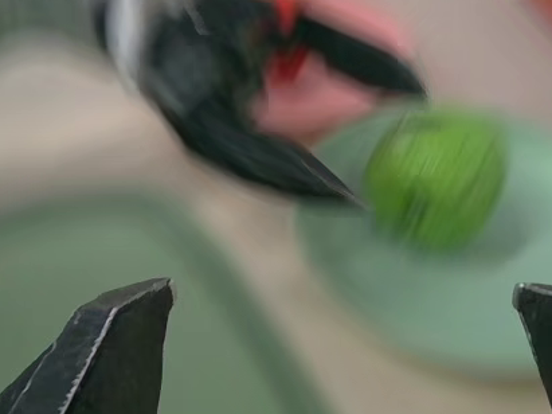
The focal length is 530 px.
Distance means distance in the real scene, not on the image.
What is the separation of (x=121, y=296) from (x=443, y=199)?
194 mm

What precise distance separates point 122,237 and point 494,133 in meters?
0.20

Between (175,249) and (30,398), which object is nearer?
(30,398)

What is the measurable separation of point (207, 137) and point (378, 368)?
0.13 metres

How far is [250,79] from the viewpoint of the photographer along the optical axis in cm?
24.9

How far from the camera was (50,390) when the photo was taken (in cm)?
6.4

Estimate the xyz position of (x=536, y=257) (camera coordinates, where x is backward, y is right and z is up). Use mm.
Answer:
(-281, 143, -27)

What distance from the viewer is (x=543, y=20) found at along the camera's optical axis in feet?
1.70

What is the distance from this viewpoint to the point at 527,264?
0.28 metres

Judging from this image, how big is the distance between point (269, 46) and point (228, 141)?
0.08 metres

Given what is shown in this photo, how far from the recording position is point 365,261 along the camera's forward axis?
27.7cm

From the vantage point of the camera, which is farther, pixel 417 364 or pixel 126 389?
pixel 417 364

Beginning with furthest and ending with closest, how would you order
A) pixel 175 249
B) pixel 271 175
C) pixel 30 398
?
pixel 175 249 > pixel 271 175 > pixel 30 398

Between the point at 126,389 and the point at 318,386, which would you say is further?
the point at 318,386

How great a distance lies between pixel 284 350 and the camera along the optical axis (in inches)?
9.57

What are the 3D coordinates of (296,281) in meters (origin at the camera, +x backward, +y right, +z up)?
(-0.273, 0.011, -0.039)

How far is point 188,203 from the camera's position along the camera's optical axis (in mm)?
312

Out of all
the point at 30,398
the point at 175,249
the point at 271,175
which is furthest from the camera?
the point at 175,249

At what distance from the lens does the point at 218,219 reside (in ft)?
1.00

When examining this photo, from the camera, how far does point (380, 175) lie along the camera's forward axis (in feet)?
0.86

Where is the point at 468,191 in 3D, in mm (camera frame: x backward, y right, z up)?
(-243, 90, 7)

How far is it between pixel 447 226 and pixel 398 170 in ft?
0.12

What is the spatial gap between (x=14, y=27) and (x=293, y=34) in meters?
0.14
